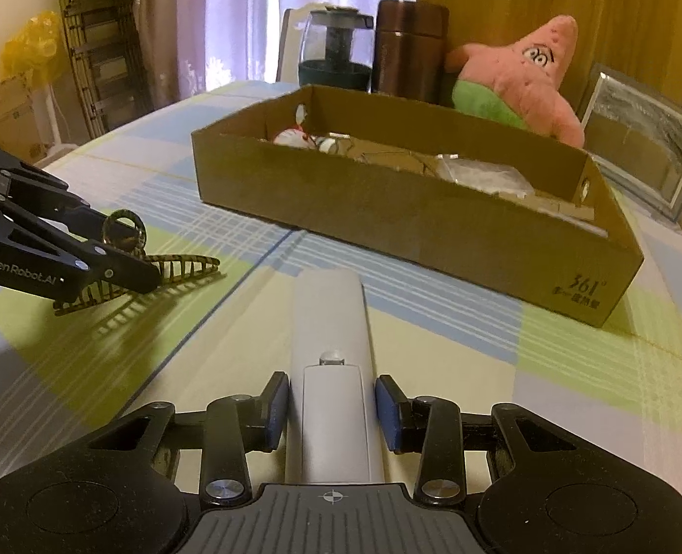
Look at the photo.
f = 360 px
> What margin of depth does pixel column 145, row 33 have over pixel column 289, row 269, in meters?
Along the depth axis, pixel column 145, row 33 lies beyond pixel column 289, row 269 by 1.31 metres.
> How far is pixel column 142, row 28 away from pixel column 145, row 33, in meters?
In the real scene, pixel column 142, row 28 and pixel column 145, row 33 are separated by 0.04 metres, point to point.
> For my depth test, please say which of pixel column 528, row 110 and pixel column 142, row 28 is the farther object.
Checking pixel column 528, row 110 against pixel column 142, row 28, the farther from the camera turns out to be pixel column 142, row 28.
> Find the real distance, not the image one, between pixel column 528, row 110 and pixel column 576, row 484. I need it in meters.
A straight line from pixel column 528, row 110 to pixel column 576, row 484 would be 0.48 metres long.
